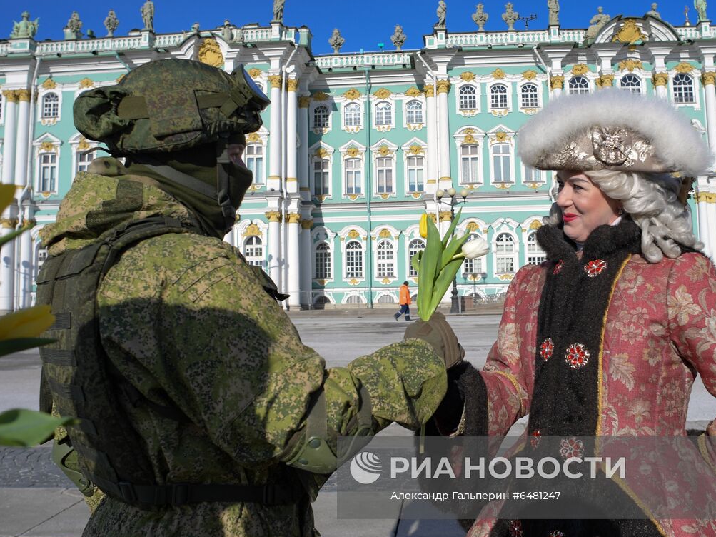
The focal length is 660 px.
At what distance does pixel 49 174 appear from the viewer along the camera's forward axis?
1339 inches

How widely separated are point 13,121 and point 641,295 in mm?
37433

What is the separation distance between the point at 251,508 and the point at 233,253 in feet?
2.03

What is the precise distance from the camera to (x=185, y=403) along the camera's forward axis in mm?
1453

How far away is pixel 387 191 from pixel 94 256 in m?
33.1

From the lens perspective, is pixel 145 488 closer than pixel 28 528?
Yes

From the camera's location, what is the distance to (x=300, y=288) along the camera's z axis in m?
32.3

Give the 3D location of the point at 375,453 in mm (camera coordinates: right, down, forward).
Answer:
(154, 1588, 5790)

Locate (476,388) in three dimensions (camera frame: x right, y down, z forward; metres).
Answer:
(0.36, 0.36, 2.04)

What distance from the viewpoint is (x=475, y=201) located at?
32.8m

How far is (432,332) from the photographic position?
6.13ft

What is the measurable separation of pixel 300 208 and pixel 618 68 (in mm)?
17187

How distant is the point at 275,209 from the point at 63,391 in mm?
30323

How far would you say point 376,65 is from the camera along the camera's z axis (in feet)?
115

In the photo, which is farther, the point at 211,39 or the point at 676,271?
the point at 211,39

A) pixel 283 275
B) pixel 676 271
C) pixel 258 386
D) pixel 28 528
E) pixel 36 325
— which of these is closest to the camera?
pixel 36 325

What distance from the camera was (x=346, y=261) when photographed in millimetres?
33676

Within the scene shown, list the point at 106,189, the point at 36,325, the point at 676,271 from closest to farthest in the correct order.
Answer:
1. the point at 36,325
2. the point at 106,189
3. the point at 676,271

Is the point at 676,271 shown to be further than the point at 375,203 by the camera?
No

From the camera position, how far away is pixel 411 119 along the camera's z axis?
113 feet

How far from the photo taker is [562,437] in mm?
2082

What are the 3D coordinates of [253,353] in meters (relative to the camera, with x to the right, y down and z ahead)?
(-0.22, 0.18, 1.42)

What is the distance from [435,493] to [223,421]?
105cm
